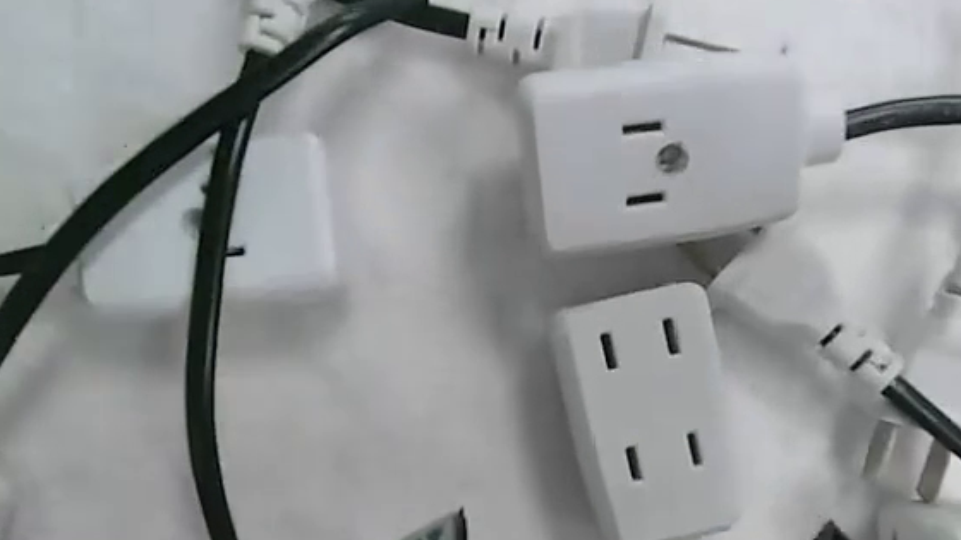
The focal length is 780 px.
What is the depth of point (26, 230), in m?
0.15
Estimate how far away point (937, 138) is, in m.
0.14
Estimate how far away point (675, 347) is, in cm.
13.1
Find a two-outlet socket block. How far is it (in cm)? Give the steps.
Location: (640, 410)
Endpoints: (572, 437), (720, 405)
Span in the image = sqrt((720 - 572)**2 + (437 - 405)**2) = 151 px
True span ~ 2.5 cm
Distance = focal length * true span / span in the image = 780 * 2.5 / 151 = 12.9 cm
